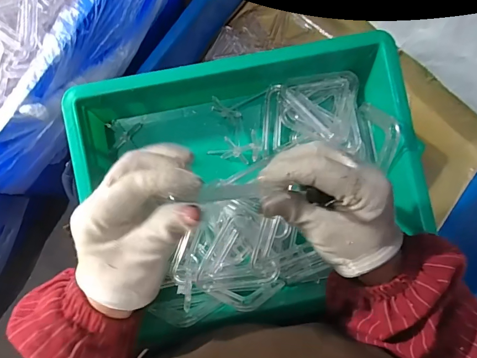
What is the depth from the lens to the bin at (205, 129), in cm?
39.6
